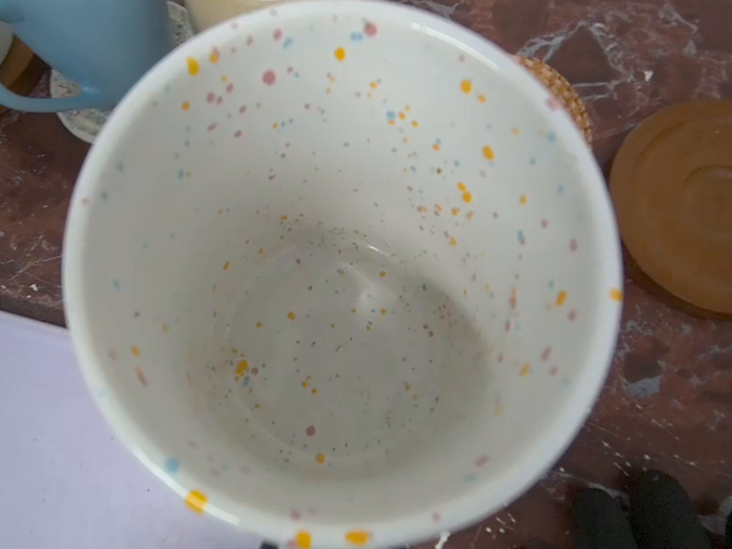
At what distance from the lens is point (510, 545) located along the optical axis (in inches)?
8.17

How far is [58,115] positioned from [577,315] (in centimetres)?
32.0

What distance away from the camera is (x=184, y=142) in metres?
0.09

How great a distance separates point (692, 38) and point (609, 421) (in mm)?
215

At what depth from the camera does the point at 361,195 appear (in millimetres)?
125

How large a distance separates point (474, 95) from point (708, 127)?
0.766 feet

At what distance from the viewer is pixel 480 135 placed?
0.09 m

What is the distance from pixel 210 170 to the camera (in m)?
0.10

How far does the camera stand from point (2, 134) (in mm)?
277

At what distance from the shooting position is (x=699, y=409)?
22.4 cm

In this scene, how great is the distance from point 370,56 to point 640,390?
8.26 inches

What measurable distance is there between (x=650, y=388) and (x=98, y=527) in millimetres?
276

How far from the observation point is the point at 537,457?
0.06 m

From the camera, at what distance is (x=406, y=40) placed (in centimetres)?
8.6

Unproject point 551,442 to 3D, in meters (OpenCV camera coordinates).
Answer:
(0.025, 0.022, 0.064)

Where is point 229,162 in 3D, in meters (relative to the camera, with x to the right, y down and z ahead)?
(-0.031, -0.024, 0.100)

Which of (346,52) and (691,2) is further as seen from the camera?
(691,2)

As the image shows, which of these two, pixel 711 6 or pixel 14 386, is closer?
pixel 14 386

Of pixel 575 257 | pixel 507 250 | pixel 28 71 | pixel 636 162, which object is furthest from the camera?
pixel 28 71

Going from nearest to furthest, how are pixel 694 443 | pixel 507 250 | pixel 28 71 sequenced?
pixel 507 250
pixel 694 443
pixel 28 71

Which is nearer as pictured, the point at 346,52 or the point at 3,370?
the point at 346,52

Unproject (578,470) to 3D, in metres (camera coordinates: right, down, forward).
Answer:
(0.098, 0.086, 0.217)

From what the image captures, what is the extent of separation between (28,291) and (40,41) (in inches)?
5.05
